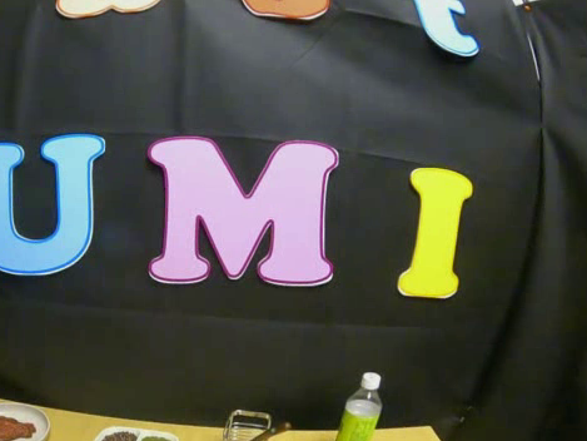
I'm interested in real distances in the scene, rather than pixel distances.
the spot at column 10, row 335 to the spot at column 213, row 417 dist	19 inches
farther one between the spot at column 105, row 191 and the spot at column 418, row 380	the spot at column 418, row 380
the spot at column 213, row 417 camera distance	30 inches
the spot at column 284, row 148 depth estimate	31 inches
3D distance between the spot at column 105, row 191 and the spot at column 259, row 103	14 inches
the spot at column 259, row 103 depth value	30 inches
